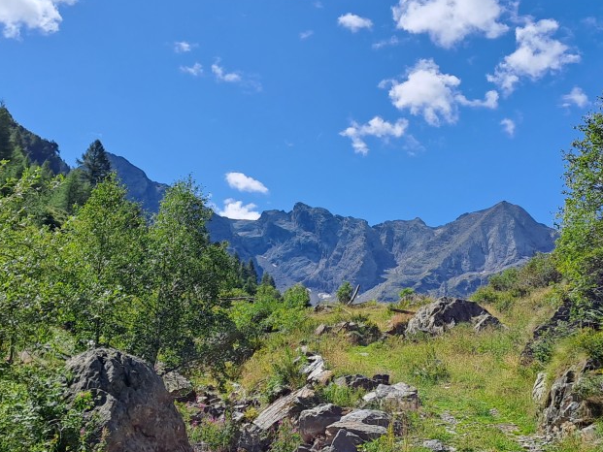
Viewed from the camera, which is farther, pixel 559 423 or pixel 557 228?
pixel 557 228

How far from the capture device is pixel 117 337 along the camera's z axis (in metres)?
21.0

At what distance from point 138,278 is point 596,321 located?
16314 mm

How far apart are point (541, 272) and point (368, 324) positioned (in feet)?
60.6

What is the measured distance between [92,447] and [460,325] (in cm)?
2494

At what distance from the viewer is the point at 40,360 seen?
12.7 m

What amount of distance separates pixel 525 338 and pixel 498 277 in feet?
111

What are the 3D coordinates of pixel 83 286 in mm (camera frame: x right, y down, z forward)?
(-7084, 1976, 19360)

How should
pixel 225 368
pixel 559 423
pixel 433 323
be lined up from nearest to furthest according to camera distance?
pixel 559 423, pixel 225 368, pixel 433 323

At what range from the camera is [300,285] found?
56411mm

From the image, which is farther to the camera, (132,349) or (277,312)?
(277,312)

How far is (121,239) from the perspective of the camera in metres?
23.2

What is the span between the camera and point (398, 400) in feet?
56.7

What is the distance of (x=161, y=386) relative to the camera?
1302 cm

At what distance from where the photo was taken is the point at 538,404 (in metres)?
16.1

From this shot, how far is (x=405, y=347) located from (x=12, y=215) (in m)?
21.9

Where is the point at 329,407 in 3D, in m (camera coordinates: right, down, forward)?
(0.80, 4.84, 15.38)

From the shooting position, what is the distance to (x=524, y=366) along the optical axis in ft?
66.4

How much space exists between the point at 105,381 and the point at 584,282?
14941mm

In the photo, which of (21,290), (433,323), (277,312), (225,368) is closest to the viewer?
(21,290)

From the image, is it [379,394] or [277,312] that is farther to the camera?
[277,312]

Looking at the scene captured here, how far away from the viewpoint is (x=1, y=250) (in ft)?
33.1

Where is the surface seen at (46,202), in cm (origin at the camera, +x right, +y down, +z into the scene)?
(-2999, -289, 6965)
